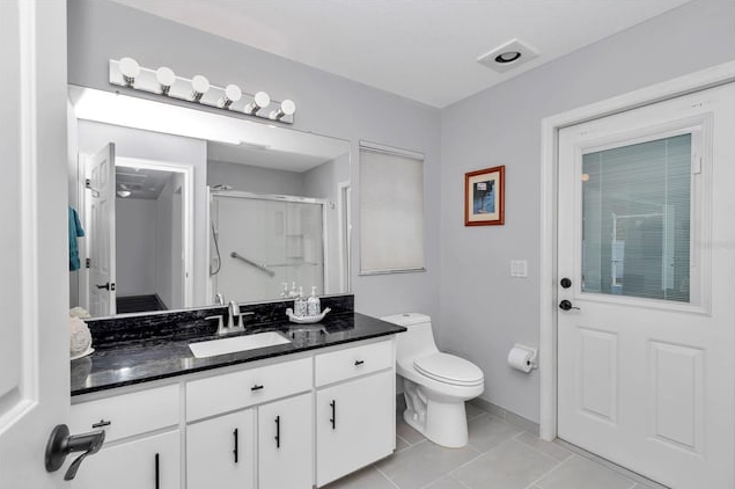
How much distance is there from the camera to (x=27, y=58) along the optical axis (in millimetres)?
513

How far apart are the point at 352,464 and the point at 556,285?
1.65m

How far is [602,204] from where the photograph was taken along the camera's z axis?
214 cm

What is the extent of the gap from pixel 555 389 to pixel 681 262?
1064 millimetres

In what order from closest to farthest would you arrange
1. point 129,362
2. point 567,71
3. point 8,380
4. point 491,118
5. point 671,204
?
1. point 8,380
2. point 129,362
3. point 671,204
4. point 567,71
5. point 491,118

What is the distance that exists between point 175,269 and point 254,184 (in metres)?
0.66

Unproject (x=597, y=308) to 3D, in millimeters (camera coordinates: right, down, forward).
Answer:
(1390, 388, 2147)

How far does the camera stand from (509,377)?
8.28 feet

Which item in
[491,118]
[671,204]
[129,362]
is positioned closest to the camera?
[129,362]

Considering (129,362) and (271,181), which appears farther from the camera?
(271,181)

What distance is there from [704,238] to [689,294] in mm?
294

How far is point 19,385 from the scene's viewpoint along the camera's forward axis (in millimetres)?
497

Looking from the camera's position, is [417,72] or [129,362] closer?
[129,362]

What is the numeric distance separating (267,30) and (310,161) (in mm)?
766

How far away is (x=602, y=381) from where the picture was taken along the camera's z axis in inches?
83.3

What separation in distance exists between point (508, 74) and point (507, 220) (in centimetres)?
101

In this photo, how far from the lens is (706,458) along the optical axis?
1735 mm

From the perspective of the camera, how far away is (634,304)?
1.99m

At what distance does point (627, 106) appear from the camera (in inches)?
77.0

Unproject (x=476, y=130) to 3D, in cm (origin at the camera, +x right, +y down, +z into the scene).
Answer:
(84, -88, 275)

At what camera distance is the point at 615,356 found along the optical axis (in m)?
2.06

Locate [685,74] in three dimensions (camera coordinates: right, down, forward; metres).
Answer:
(1.57, -0.84, 1.76)

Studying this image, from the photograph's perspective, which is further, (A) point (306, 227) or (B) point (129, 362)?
(A) point (306, 227)
